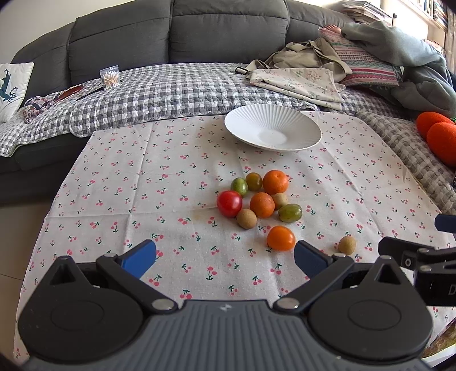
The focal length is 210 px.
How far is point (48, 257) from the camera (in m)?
0.239
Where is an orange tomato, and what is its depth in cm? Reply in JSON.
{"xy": [281, 238], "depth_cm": 25.7}
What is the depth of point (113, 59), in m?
0.787
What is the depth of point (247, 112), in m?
0.490
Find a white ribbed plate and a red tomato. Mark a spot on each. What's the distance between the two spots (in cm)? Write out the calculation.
White ribbed plate: at (273, 127), depth ~ 48.3 cm
Red tomato: at (229, 203), depth ~ 29.4 cm
Difference in the image plane ~ 20.3 cm
Depth difference = 48.3 - 29.4 = 18.9 cm
Total distance = sqrt(difference in the image plane**2 + depth difference**2) = sqrt(20.3**2 + 18.9**2) = 27.7 cm
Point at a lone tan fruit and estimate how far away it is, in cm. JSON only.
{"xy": [347, 244], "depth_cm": 24.7}
